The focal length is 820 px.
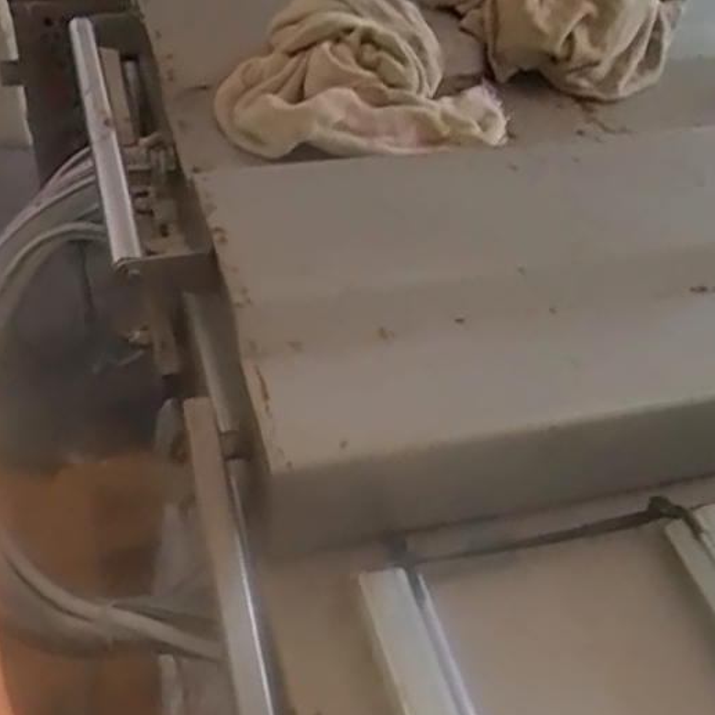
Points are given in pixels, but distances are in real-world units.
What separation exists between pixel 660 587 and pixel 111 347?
131.2 cm

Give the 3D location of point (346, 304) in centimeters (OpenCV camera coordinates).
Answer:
(-0.8, -3.4, 54.9)

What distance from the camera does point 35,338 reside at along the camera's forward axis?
5.397 ft

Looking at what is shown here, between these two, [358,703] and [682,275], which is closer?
[358,703]

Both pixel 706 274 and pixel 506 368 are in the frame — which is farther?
pixel 706 274

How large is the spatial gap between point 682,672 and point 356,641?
202mm

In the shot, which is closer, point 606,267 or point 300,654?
point 300,654

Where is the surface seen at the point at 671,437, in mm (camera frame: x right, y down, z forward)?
(211, 55, 567)

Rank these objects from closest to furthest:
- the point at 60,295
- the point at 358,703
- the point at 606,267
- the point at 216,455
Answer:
the point at 358,703, the point at 216,455, the point at 606,267, the point at 60,295

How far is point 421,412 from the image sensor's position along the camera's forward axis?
0.502 m

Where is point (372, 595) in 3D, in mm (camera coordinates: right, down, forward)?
(9, 145, 490)

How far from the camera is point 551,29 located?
81.5 cm

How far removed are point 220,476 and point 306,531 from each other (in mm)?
147

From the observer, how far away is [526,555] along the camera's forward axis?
0.551 meters

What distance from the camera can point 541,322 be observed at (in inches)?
22.65

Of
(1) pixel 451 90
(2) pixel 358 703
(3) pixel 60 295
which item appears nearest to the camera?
(2) pixel 358 703

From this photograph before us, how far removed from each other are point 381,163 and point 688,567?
375mm

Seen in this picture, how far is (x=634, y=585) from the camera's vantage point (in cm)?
52.6

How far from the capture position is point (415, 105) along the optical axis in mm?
723

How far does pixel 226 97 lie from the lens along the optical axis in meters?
0.713

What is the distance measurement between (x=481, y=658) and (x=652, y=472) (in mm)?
183

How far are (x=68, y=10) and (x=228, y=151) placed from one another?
545 mm

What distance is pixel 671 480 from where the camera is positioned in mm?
605
